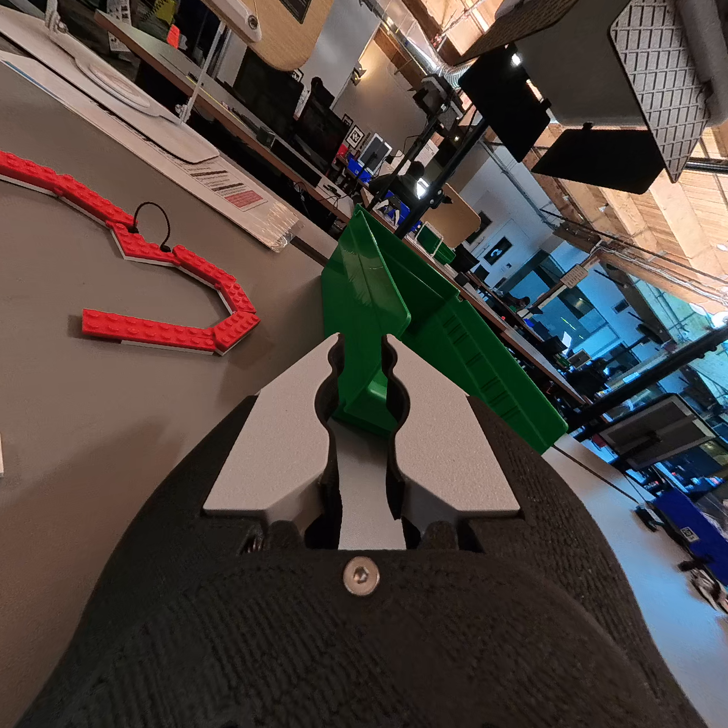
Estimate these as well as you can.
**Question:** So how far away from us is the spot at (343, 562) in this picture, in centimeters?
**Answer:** Depth: 5.2 cm.

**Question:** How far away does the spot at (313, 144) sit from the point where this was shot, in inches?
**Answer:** 117.5 in, roughly.

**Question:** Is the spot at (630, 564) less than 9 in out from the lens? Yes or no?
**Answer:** no

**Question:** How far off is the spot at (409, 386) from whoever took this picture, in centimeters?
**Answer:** Depth: 10.0 cm.

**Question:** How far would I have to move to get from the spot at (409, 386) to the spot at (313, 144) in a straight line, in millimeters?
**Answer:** The distance is about 3636 mm.

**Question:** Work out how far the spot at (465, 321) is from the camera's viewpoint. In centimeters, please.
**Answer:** Close to 43.9 cm.

